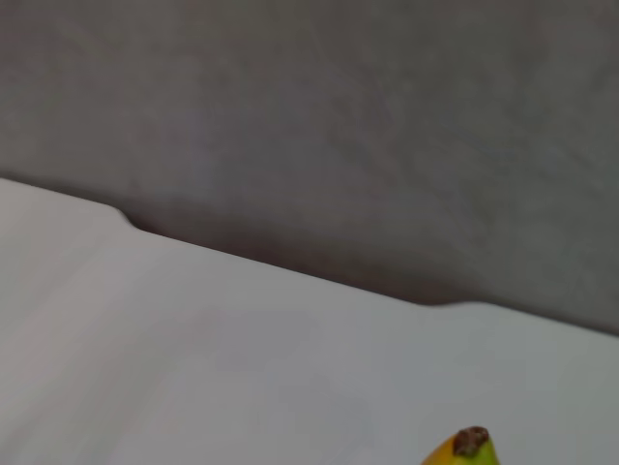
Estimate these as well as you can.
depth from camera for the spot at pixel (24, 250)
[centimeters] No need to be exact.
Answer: I'd estimate 62 centimeters.
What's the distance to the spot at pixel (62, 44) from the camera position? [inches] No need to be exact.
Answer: 23 inches, roughly.
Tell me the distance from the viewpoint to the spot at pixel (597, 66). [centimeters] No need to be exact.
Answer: Around 39 centimeters.
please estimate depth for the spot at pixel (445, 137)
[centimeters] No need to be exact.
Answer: Depth: 47 centimeters.
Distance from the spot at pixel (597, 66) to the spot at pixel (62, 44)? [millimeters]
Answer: Best guess: 473 millimeters.
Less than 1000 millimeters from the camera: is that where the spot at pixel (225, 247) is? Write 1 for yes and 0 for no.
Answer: 1
